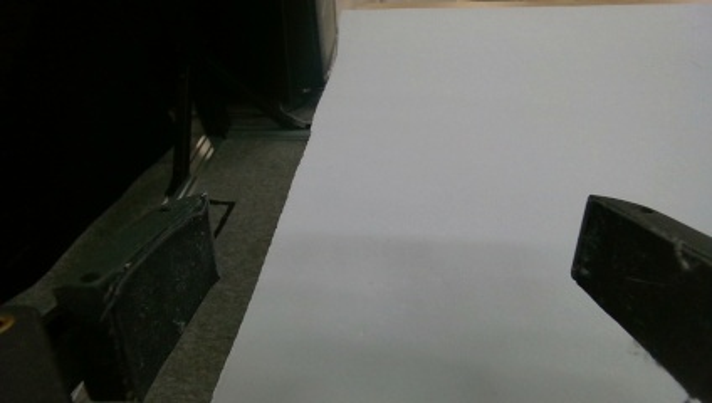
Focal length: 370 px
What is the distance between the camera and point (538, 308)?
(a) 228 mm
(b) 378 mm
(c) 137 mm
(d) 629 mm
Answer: c
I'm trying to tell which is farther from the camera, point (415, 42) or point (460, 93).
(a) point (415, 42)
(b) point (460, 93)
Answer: a
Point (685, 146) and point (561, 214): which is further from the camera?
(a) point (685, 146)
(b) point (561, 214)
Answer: a
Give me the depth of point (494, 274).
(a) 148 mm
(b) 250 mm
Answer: a
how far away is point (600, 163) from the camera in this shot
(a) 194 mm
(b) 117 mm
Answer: a
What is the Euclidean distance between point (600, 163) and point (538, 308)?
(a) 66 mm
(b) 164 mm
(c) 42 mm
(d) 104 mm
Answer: d
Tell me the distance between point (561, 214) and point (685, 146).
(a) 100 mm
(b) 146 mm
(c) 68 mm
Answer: a
